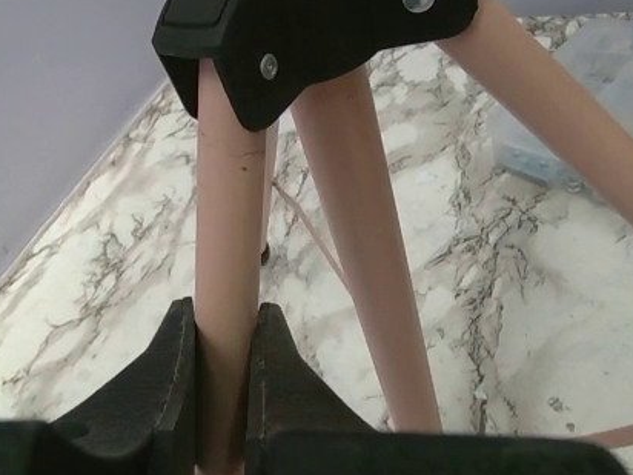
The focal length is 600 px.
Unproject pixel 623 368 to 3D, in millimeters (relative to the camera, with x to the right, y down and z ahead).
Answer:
(155, 67, 320)

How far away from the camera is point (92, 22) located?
0.575 m

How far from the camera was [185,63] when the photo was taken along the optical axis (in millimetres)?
106

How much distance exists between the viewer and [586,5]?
0.564m

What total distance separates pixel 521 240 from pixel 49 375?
33.0 cm

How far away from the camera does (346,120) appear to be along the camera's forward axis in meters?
0.135

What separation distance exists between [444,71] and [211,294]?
0.462 meters

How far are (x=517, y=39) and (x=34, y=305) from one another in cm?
43.7

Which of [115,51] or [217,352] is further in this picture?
[115,51]

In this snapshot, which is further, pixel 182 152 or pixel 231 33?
pixel 182 152

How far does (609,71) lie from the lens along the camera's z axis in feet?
1.389

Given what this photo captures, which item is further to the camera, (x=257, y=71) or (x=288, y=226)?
(x=288, y=226)

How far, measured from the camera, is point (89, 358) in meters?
0.409

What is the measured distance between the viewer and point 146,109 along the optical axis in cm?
62.6

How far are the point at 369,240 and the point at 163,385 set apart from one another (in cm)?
7.7

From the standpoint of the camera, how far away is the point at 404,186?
44.9 centimetres

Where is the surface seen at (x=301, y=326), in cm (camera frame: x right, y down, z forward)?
(-1.0, 5.7, 38.5)
